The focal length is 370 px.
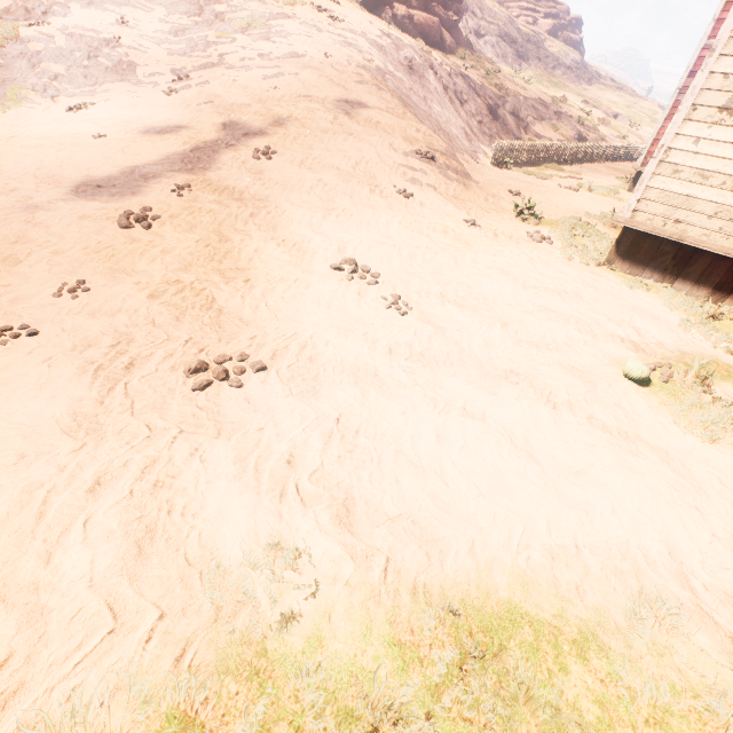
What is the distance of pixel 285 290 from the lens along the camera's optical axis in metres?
5.24

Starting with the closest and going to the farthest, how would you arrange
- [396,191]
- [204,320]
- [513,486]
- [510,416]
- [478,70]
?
[513,486], [510,416], [204,320], [396,191], [478,70]

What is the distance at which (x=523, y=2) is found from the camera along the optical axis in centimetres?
4969

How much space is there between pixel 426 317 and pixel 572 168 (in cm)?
2081

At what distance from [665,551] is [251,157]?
1046 centimetres

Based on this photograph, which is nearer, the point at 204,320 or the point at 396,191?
the point at 204,320

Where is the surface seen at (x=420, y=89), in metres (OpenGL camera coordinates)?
(2.47, 12.55, -16.62)

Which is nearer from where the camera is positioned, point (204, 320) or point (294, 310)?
point (204, 320)

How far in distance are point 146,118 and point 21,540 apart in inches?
488

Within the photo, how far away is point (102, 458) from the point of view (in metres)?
2.84

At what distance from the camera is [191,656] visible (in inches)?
79.0

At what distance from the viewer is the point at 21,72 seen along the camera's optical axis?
38.9 ft

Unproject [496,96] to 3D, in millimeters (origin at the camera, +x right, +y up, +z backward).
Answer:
(8712, 18076, -24562)

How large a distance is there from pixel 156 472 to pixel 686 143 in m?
9.38

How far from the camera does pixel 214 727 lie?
181 centimetres

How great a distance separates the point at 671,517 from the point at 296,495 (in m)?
3.20

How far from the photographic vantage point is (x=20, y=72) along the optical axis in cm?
1186

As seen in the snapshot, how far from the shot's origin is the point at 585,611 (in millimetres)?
2492

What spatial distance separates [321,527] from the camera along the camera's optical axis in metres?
2.67

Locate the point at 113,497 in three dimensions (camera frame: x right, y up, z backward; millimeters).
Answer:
(-1799, -934, -2611)

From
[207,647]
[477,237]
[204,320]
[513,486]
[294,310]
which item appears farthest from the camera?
[477,237]

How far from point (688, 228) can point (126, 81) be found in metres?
16.7

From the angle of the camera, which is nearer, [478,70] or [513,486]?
[513,486]
